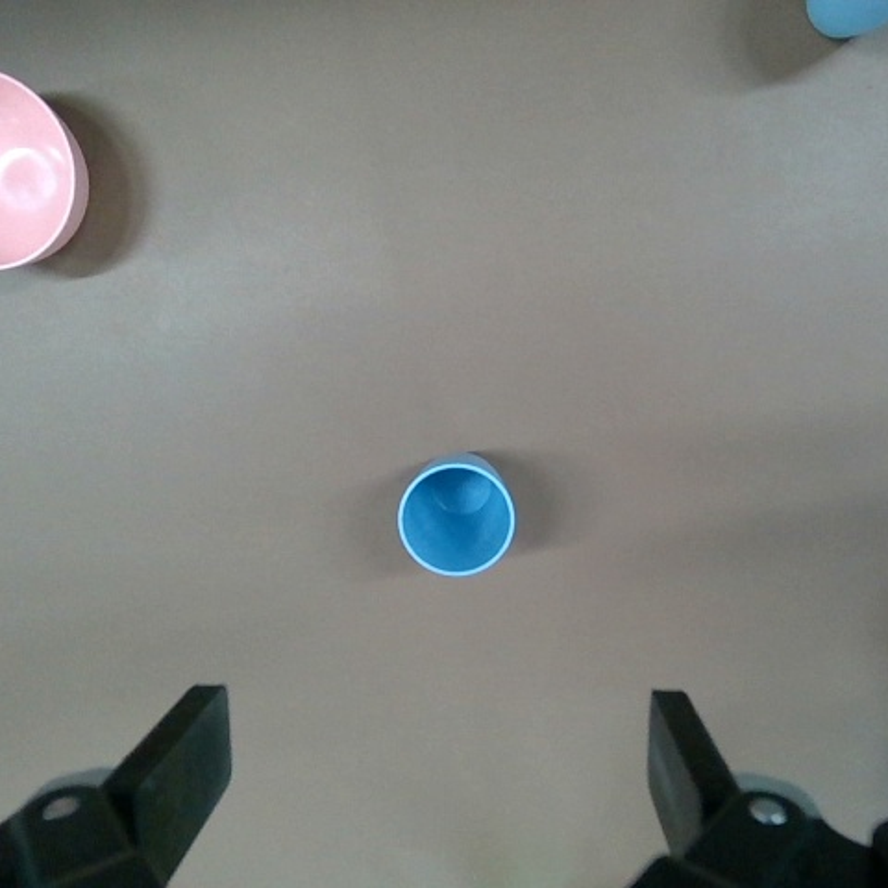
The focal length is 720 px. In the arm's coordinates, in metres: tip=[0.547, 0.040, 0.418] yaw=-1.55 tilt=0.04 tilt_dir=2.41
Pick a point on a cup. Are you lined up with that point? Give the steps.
Cup: at (457, 517)
Going straight down, the gripper lands at: (488, 445)
Gap right in the image ≈ -0.025 m
Gap up in the image ≈ -0.056 m
Image right, in the arm's axes = (cos(yaw), sin(yaw)) = (cos(-1.55), sin(-1.55)) = (0.021, -1.000)
Image up, in the arm's axes = (-sin(yaw), cos(yaw)) = (1.000, 0.021)
Move = gap right × image right + gap up × image up = -0.025 × (0.021, -1.000) + (-0.056) × (1.000, 0.021) = (-0.057, 0.024) m
New position = tip + move = (0.547, 0.040) + (-0.057, 0.024) = (0.490, 0.064) m
Distance to move = √((-0.057)² + 0.024²) = 0.062 m
Lined up (within 0.02 m)? 0.062 ≥ 0.02, so no
